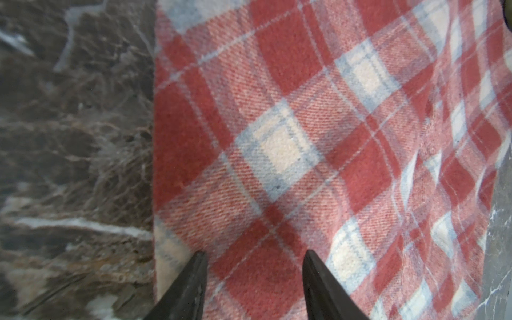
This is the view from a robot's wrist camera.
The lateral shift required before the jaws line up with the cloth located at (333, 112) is 5.2 cm right.
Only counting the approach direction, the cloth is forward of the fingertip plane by 5.3 cm.
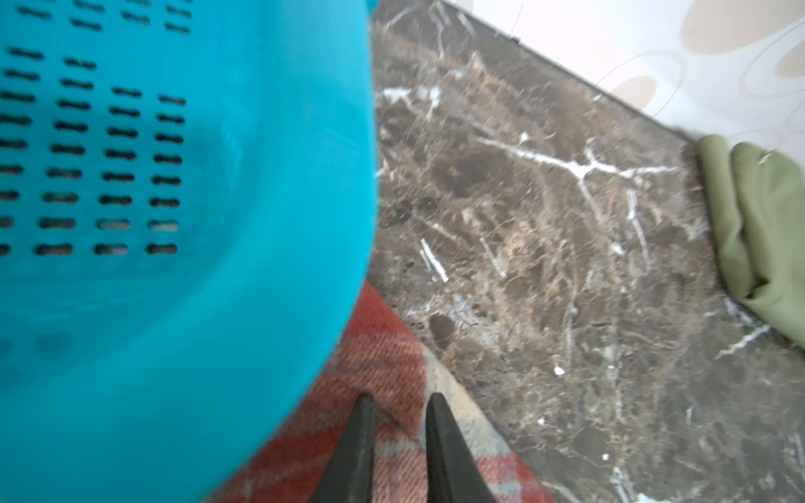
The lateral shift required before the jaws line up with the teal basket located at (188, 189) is 8.6 cm left.
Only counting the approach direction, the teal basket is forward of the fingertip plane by 5.5 cm.
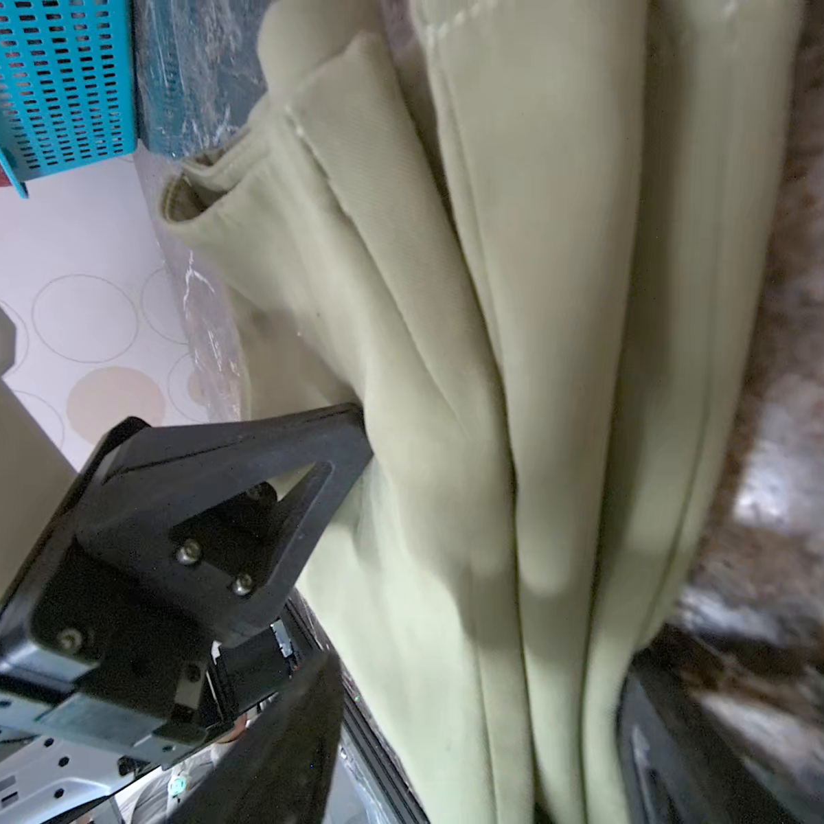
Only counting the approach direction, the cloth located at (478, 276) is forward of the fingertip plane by 1.6 cm.
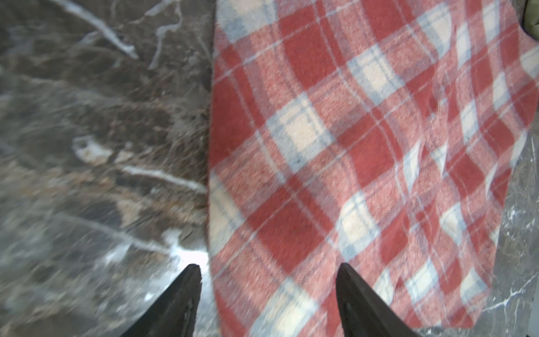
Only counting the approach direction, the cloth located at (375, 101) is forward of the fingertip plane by 10.7 cm.
